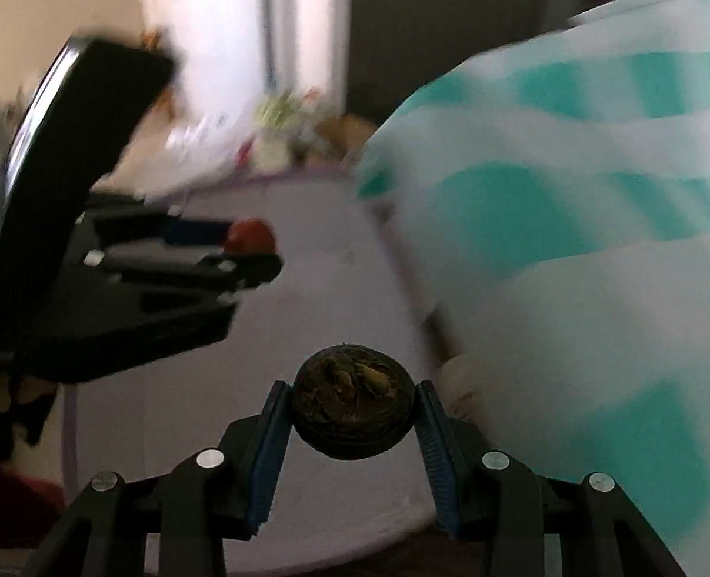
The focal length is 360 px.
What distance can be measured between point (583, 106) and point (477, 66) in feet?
0.294

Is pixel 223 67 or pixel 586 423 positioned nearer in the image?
pixel 586 423

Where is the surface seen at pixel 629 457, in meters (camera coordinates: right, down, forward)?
(0.087, 0.052, 0.080)

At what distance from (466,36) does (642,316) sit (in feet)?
2.605

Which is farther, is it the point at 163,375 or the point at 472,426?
the point at 163,375

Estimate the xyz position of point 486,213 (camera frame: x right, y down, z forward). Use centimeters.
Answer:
(5.4, -3.1, 14.0)

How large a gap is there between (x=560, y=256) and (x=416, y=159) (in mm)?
81

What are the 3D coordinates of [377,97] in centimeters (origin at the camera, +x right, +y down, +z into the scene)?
(6.8, -56.3, 96.3)

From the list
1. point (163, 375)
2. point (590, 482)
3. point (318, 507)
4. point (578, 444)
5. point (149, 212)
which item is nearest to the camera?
point (590, 482)

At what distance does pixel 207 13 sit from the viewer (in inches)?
40.99

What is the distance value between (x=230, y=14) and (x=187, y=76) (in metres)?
0.466

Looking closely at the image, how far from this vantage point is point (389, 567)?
17.1cm

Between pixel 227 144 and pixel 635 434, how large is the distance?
151.4cm

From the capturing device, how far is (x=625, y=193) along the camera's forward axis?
6.45 inches

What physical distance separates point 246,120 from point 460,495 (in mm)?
1504

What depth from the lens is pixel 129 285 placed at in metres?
0.101

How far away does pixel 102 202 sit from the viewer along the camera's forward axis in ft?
0.490

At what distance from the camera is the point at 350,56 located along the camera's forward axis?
3.026 feet

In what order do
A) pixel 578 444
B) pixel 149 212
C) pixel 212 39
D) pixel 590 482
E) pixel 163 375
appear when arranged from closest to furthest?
pixel 590 482, pixel 578 444, pixel 149 212, pixel 163 375, pixel 212 39

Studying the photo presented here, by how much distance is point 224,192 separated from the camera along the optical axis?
35.0 cm

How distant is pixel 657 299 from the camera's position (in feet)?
0.386

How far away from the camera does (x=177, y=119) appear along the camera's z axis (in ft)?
5.103
